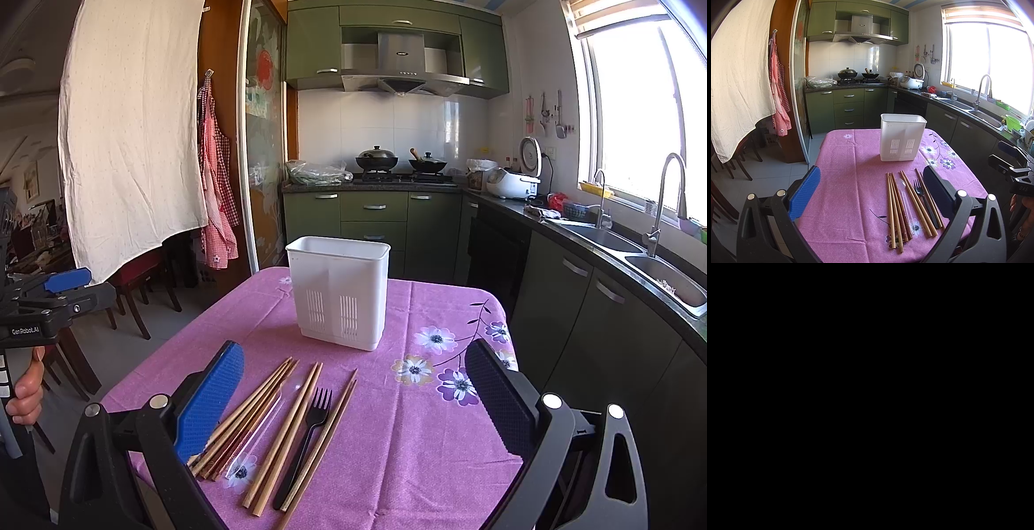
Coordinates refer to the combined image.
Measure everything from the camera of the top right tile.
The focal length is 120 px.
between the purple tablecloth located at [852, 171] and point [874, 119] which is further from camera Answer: Point [874, 119].
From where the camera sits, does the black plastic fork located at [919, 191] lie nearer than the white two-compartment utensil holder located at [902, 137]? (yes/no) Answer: Yes.
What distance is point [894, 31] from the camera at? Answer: 1.61 m.
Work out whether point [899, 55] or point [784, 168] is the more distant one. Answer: Point [899, 55].
